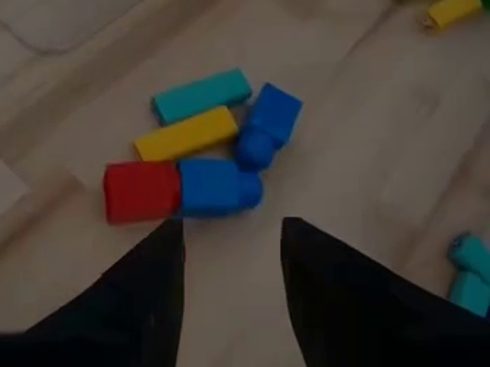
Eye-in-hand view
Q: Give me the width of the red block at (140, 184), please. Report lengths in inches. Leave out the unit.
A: 1.8
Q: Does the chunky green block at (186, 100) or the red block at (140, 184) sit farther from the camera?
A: chunky green block
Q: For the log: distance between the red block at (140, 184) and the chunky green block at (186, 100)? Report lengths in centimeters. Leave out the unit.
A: 8.0
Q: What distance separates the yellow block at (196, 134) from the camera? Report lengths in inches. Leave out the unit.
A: 12.5
